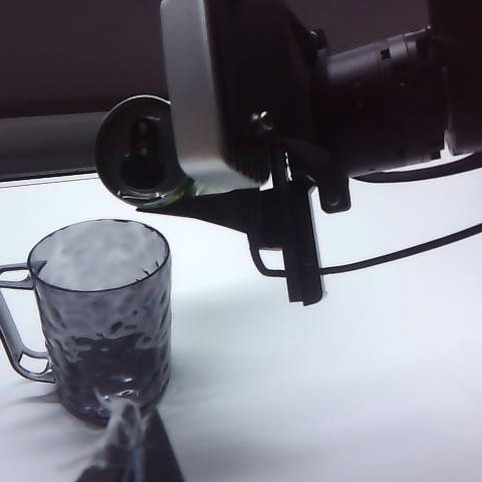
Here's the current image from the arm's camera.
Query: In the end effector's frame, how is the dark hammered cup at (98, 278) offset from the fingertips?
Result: Left 4.8 cm, then down 8.5 cm, then forward 18.3 cm.
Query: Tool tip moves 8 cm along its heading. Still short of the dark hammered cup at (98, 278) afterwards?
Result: Yes.
